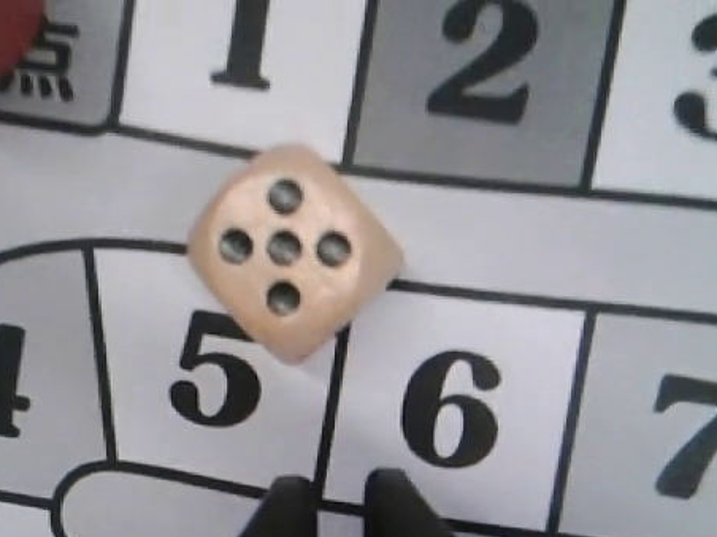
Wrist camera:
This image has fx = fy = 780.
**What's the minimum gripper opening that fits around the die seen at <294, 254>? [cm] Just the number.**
2.8

